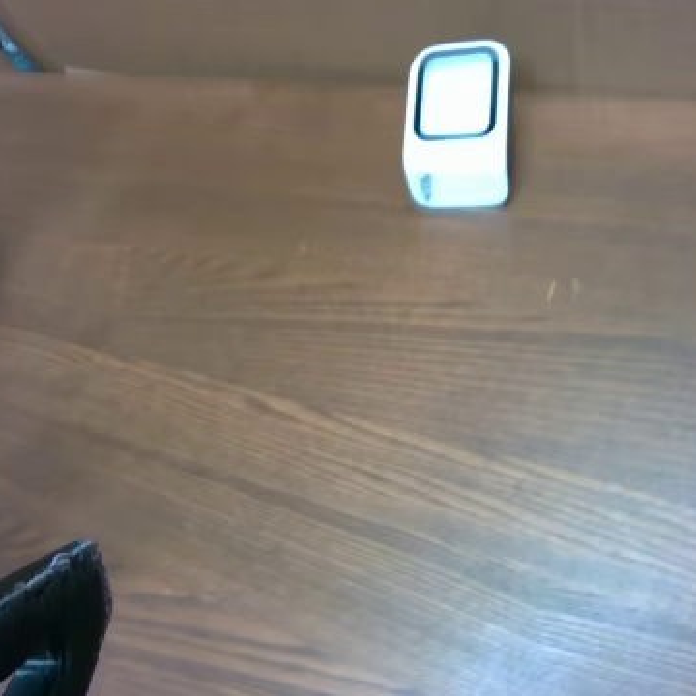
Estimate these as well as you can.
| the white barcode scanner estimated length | 14.1 centimeters |
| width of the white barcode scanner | 8.7 centimeters |
